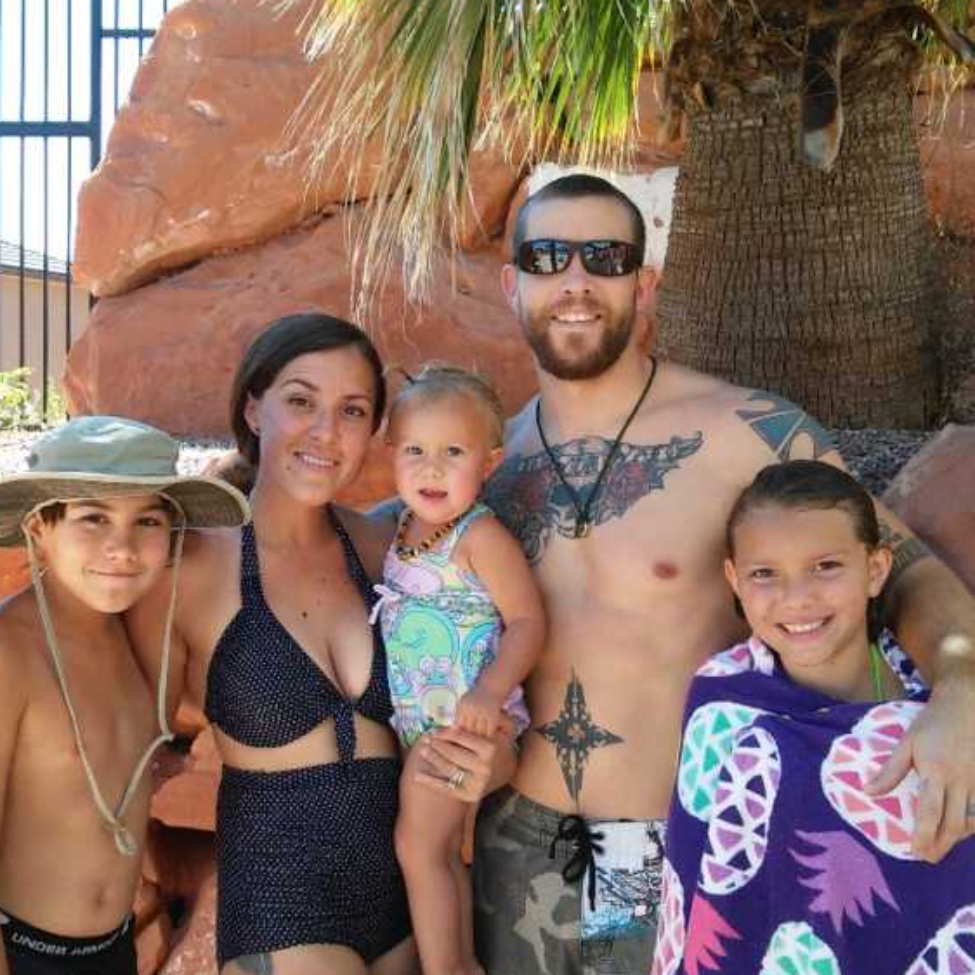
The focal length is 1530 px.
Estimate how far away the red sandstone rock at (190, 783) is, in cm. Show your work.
Edges: (204, 730), (192, 829)
Physical size ~ 27.0 cm
Size in the image = sqrt((204 - 192)**2 + (829 - 730)**2) = 100 px
Depth = focal length * physical size / size in the image = 1530 * 27.0 / 100 = 413.1 cm
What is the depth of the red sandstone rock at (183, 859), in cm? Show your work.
Edges: (179, 827), (179, 899)
Physical size ~ 20.5 cm
Size in the image = 899 - 827 = 72 px
Depth = focal length * physical size / size in the image = 1530 * 20.5 / 72 = 435.6 cm
